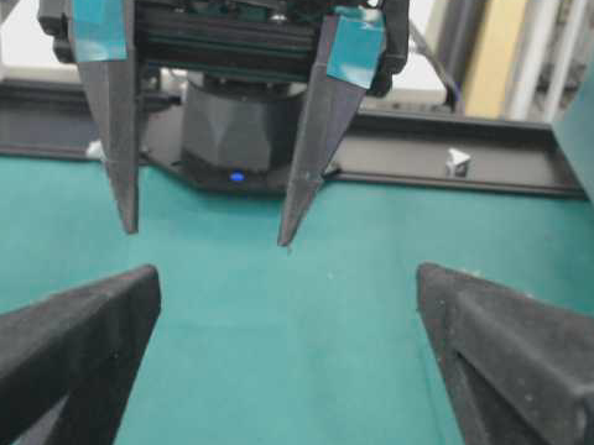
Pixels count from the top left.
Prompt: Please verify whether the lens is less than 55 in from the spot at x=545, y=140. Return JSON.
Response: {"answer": true}

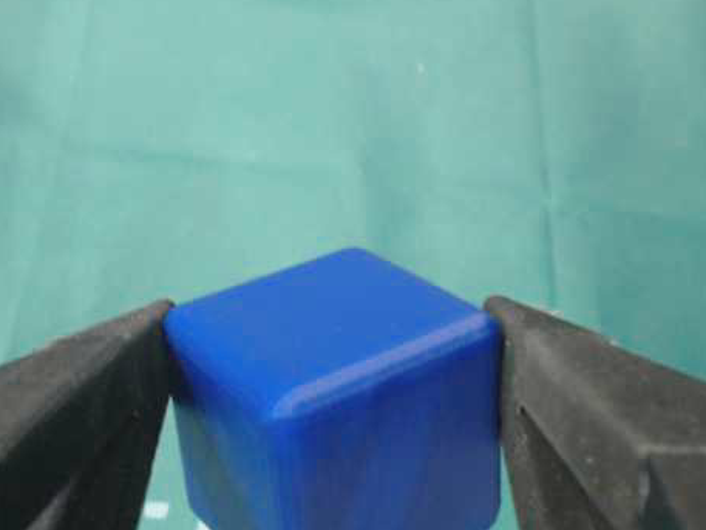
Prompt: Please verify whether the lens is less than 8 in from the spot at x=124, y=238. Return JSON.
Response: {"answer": false}

